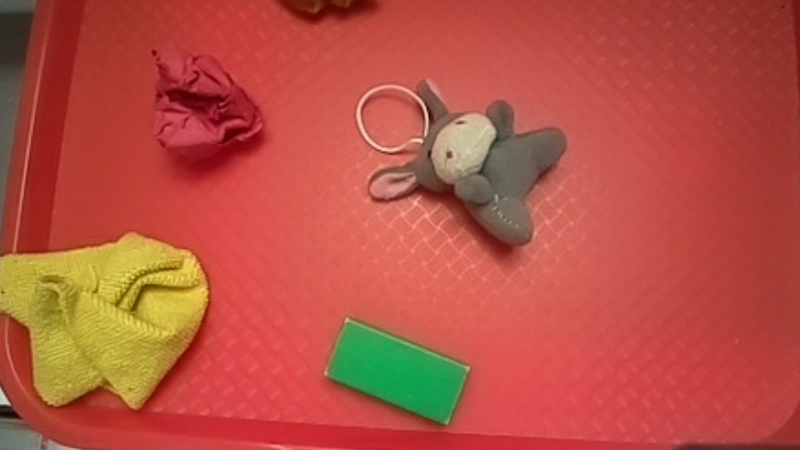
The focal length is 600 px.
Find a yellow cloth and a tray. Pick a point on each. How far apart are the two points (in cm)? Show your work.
Yellow cloth: pixel (101, 312), depth ≈ 26.0 cm
Tray: pixel (664, 336), depth ≈ 28.9 cm
Offset in the image plane ≈ 26.0 cm
Depth offset = 28.9 - 26.0 = 2.9 cm
Total distance = √(offset in the image plane² + depth offset²) = √(26.0² + 2.9²) = 26.2 cm
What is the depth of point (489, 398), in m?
0.289
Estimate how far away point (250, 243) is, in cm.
29.9
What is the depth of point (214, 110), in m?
0.272
